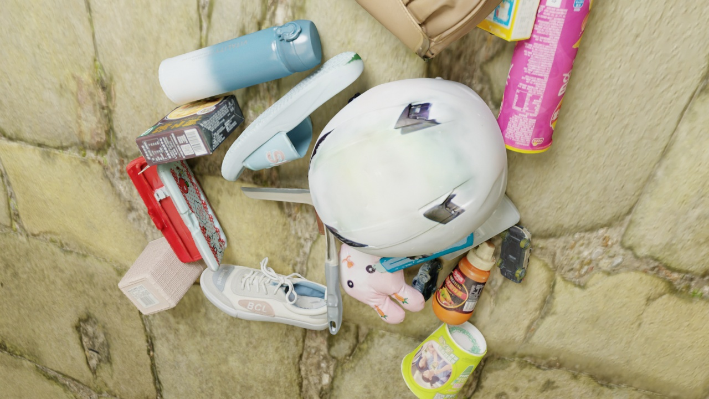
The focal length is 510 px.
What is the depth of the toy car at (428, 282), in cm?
81.1
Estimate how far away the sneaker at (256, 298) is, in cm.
86.1
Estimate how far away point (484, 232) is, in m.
0.73
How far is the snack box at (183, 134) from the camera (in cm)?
70.7
